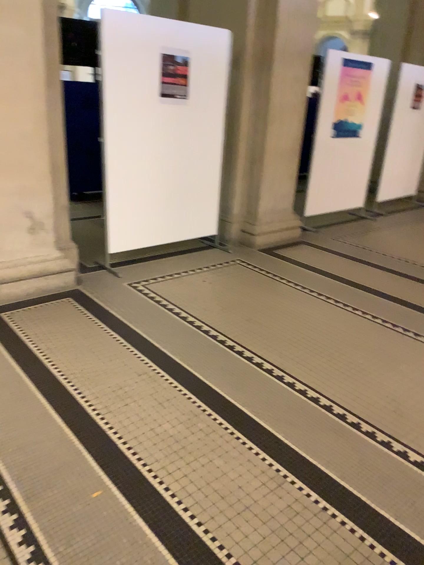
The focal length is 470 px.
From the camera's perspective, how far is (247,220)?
4812mm

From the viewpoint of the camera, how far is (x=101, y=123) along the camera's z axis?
3.55 meters

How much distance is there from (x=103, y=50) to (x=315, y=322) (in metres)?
2.49

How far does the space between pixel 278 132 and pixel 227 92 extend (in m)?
0.62

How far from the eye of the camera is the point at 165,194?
4148mm

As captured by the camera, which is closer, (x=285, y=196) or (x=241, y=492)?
(x=241, y=492)

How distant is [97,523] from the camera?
5.40 feet

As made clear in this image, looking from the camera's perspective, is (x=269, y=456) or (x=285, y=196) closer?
(x=269, y=456)

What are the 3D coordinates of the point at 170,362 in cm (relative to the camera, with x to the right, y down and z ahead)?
(-23, 48, 265)

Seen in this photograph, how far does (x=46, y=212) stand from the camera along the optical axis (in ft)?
10.9

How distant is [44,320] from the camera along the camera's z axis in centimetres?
304

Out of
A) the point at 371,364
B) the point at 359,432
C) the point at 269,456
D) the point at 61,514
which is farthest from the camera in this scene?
the point at 371,364

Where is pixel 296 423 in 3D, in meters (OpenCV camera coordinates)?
(0.40, 0.69, 2.21)

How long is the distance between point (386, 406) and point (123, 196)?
2598 mm

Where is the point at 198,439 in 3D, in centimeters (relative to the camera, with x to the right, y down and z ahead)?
(-5, 72, 208)

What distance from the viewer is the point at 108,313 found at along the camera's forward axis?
3176mm

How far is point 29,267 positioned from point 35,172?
2.18 ft

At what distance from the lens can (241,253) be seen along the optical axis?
4.54 m

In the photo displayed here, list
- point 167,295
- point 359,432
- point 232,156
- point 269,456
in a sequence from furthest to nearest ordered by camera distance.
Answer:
point 232,156, point 167,295, point 359,432, point 269,456

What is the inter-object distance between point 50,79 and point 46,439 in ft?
7.35

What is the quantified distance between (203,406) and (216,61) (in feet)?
10.1

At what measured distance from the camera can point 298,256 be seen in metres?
4.58

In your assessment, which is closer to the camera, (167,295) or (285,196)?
(167,295)
